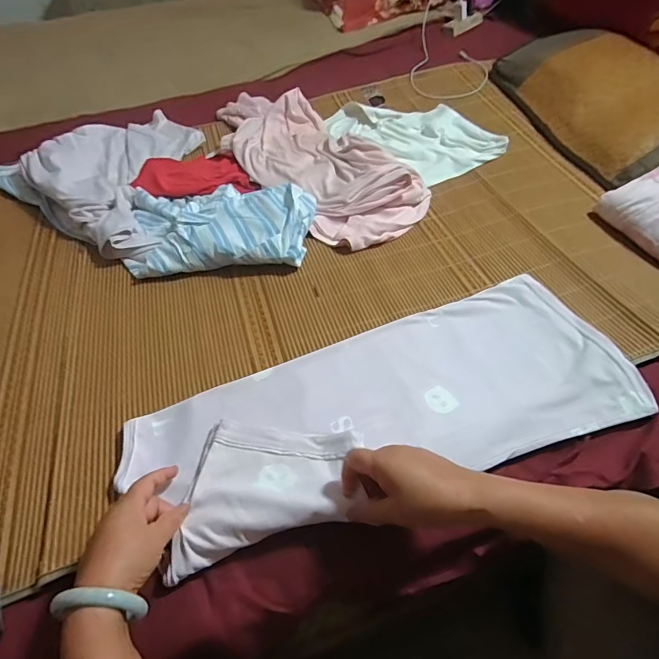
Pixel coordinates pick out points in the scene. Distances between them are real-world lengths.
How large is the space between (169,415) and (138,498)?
0.496 ft

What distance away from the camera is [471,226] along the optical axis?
81.7 cm

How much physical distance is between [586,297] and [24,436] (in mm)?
806

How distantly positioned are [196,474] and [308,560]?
15.9cm

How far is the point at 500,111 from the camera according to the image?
1.079 m

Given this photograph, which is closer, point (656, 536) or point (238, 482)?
point (656, 536)

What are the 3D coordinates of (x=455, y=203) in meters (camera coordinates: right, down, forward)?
(0.247, -0.246, 0.861)

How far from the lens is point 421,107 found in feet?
3.785

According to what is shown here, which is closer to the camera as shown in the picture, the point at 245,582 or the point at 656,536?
the point at 656,536

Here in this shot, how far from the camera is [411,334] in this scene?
0.637 metres

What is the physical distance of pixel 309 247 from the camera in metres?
0.797

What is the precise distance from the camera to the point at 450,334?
63.4cm

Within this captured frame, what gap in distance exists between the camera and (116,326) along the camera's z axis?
0.717 m

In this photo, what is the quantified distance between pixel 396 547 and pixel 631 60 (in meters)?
1.085

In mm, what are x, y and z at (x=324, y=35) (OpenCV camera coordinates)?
(-15, -966, 1485)

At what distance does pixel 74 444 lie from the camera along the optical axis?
57.4 centimetres

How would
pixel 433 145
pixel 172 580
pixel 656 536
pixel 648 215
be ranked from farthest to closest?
pixel 433 145, pixel 648 215, pixel 172 580, pixel 656 536

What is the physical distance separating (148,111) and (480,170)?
0.832 metres

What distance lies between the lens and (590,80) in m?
0.976

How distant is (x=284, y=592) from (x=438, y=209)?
70.0 cm

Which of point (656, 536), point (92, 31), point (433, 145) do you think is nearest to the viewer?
point (656, 536)

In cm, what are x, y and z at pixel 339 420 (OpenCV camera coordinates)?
(1.3, 11.5, 55.1)

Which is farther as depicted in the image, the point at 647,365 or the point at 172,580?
the point at 647,365
